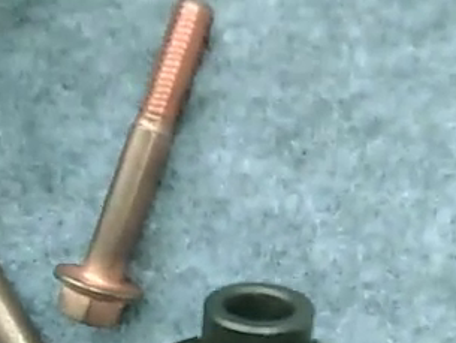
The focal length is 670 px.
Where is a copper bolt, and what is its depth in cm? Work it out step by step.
Pixel: (97, 291)
Endpoints: (81, 320), (206, 43)
Apparent span = sqrt((206 - 81)^2 + (320 - 43)^2) = 304 px
True span: about 6.9 cm
Depth = focal length * true span / apparent span = 670 * 6.9 / 304 = 15.2 cm
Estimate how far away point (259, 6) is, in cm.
15.4
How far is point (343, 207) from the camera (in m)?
0.15
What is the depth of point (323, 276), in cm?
15.4
